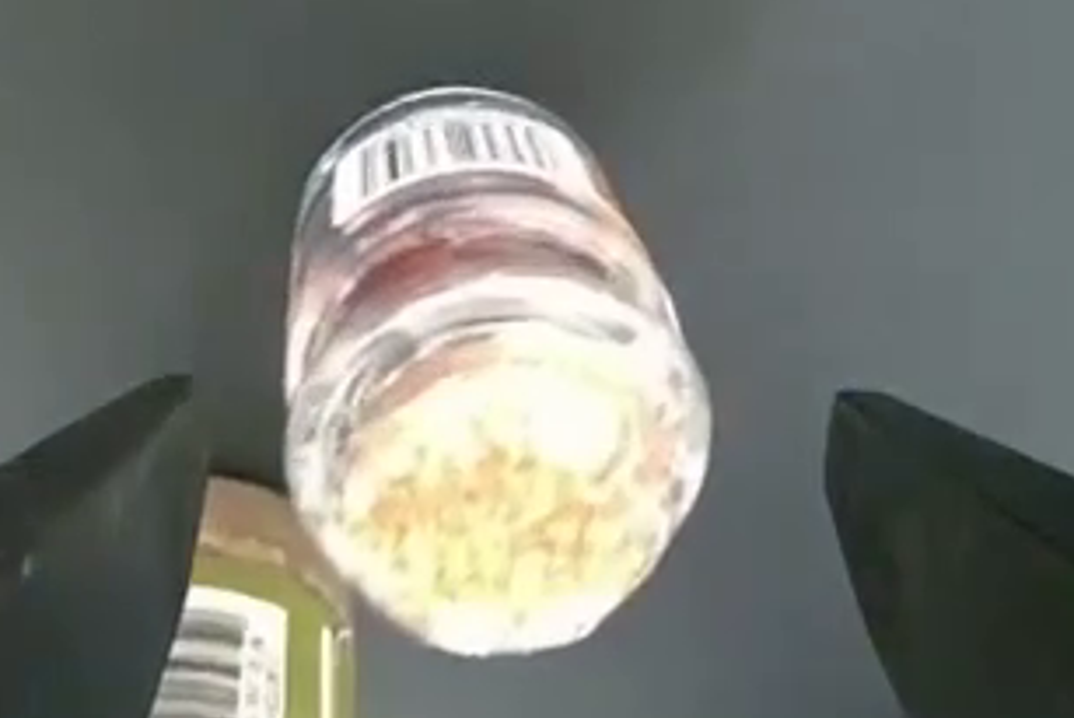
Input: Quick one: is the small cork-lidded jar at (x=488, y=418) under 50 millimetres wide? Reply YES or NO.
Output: YES.
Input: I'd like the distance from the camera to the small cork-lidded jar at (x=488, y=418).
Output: 99 millimetres.
